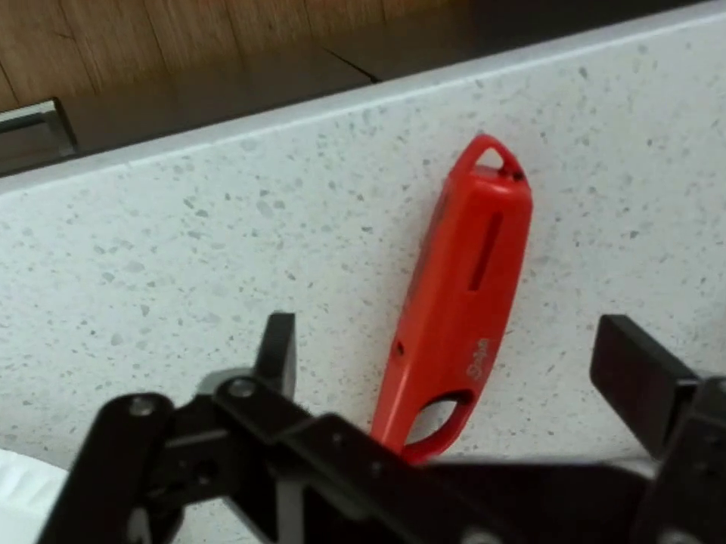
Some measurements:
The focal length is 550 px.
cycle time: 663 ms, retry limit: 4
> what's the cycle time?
663 ms
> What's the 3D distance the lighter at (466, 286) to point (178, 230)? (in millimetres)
106
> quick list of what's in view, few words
red lighter, speckled counter, wood surface, gripper, white item at the edge
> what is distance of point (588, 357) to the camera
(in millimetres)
259
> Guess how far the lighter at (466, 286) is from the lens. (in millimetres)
198
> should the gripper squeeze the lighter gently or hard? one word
Gently
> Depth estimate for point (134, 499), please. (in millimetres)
82
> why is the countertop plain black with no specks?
It isn't, the countertop is whitish with grey specks.
